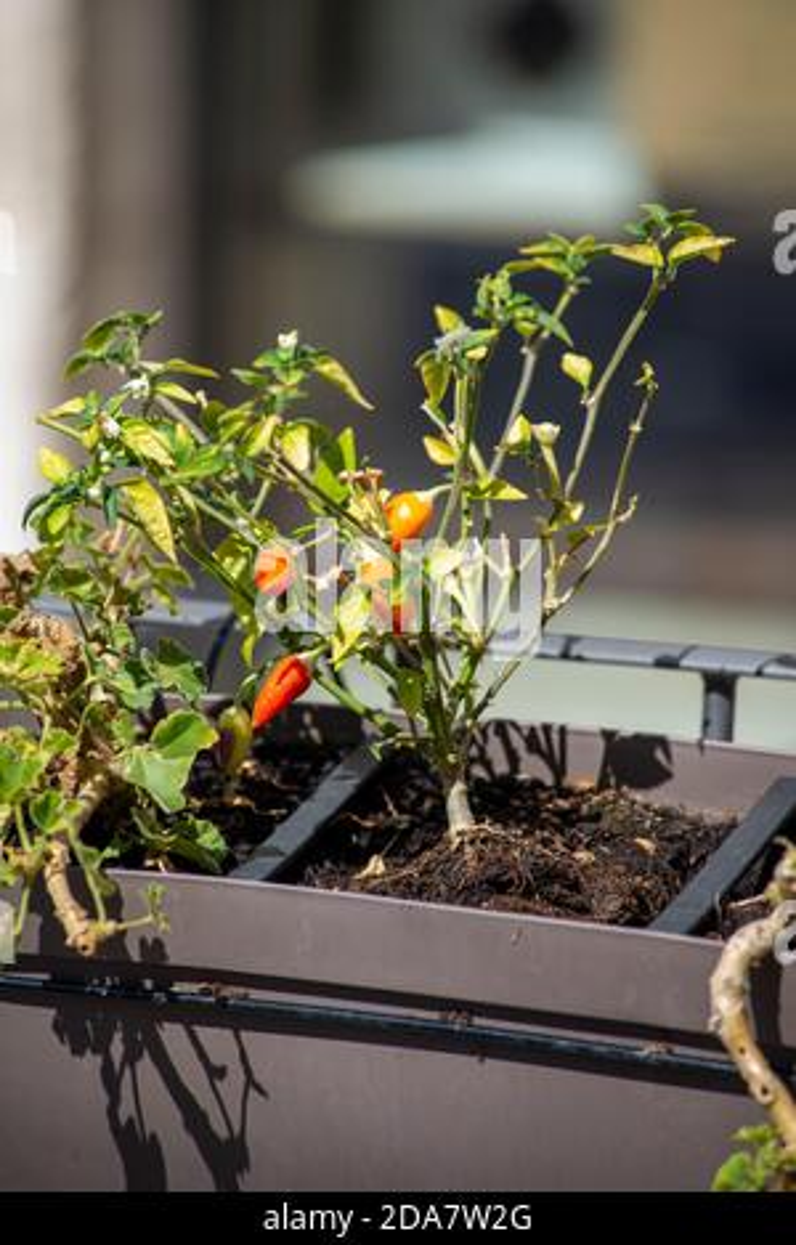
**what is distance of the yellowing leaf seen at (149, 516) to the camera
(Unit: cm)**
120.2

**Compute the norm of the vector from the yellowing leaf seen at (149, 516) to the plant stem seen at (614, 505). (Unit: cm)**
20.0

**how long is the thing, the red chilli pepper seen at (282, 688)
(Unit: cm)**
3.4

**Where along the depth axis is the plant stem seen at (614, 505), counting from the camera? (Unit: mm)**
1275

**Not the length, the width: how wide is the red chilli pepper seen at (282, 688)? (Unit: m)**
0.014

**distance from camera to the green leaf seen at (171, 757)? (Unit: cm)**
121.0

